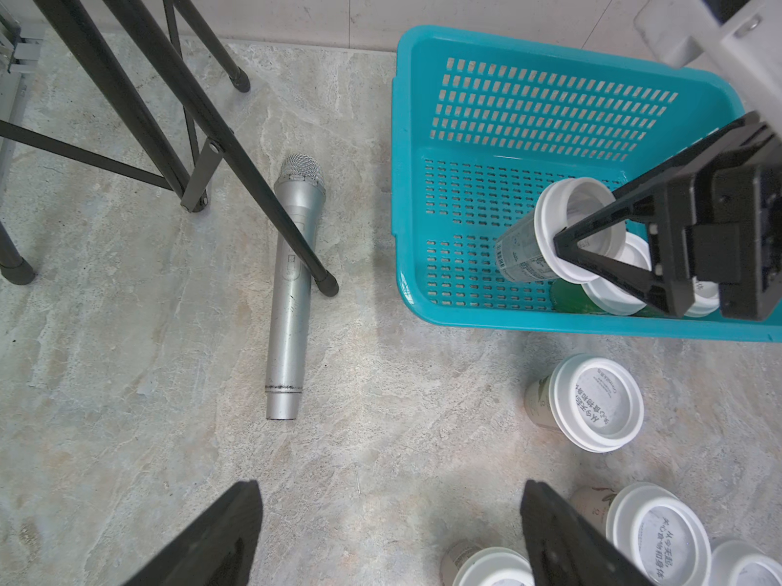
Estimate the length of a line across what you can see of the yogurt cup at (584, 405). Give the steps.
True size ≈ 6.7 cm
Endpoints: (568, 437), (609, 360)
Apparent size = √((609 - 568)² + (437 - 360)²) = 87 px
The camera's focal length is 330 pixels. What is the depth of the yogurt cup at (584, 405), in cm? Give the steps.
Distance = focal length × true size / apparent size = 330 × 6.7 / 87 = 25.4 cm
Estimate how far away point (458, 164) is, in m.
0.39
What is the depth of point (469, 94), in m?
0.34
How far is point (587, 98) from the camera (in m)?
0.34
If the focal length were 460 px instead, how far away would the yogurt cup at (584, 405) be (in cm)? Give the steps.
Distance = focal length × true size / apparent size = 460 × 6.7 / 87 = 35.4 cm
